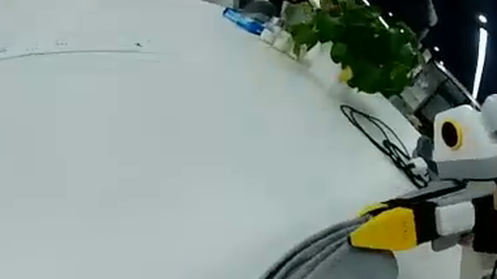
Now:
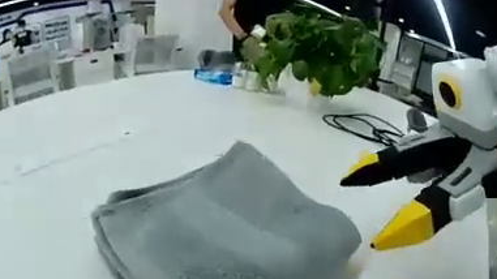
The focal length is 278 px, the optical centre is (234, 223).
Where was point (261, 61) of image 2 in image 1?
[300, 27]
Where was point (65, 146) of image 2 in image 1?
[63, 40]
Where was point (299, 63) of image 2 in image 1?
[340, 46]
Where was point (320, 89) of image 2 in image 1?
[349, 78]
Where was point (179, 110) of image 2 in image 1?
[200, 41]
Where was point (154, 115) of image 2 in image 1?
[172, 37]
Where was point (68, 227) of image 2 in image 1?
[35, 143]
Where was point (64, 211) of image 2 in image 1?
[36, 120]
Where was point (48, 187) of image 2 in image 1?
[27, 83]
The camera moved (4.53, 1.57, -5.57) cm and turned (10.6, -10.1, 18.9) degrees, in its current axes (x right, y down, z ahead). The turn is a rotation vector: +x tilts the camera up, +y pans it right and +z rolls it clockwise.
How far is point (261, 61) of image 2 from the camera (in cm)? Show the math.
Same point in image 1: (300, 27)
Lens distortion: too large to triangulate
Depth by eye ~ 68.2 cm
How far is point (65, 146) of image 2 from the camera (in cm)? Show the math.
Same point in image 1: (63, 40)
Lens distortion: too large to triangulate
Depth by eye ~ 40.1 cm
